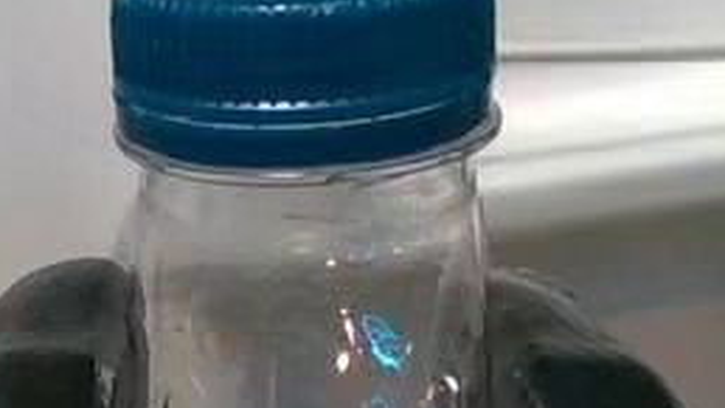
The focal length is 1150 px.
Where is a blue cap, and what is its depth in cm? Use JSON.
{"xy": [302, 49], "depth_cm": 7.4}
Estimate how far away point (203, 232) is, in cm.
8.6
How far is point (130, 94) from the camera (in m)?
0.08
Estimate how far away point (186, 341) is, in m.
0.09
